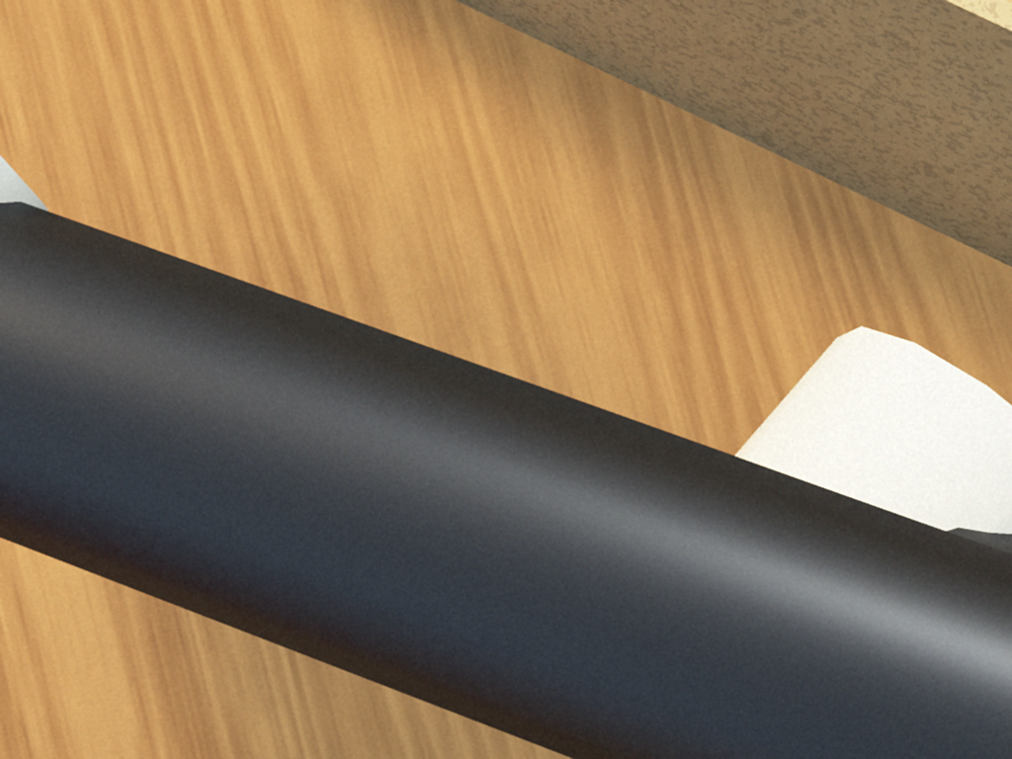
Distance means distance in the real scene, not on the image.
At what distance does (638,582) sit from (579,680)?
0.026 metres

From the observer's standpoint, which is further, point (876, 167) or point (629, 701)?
point (876, 167)

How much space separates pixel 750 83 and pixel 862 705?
333mm

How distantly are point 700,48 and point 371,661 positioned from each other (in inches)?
12.03

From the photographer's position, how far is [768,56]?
92.9cm

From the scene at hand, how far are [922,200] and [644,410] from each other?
10.9 cm

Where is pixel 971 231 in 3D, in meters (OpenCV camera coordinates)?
(0.146, -0.046, 0.979)

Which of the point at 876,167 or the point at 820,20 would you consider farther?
the point at 876,167

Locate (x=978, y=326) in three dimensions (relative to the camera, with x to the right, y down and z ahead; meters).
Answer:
(0.149, -0.017, 0.985)

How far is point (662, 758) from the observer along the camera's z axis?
2.251 ft

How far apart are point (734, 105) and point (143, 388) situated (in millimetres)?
325

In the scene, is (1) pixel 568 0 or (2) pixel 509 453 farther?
(1) pixel 568 0

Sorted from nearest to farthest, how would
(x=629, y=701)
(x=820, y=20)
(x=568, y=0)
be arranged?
(x=629, y=701)
(x=820, y=20)
(x=568, y=0)

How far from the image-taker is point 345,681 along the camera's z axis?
957mm

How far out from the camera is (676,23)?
37.03 inches

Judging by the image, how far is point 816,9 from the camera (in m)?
0.880

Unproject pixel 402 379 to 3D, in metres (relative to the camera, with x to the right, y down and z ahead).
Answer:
(-0.023, 0.000, 0.707)

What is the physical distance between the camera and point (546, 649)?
0.684m

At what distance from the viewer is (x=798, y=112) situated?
0.958m

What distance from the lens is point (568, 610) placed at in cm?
68.1

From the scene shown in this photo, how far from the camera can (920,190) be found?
96.8 centimetres

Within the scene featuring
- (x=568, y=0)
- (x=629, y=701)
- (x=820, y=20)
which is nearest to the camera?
(x=629, y=701)

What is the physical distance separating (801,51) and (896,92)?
31 mm
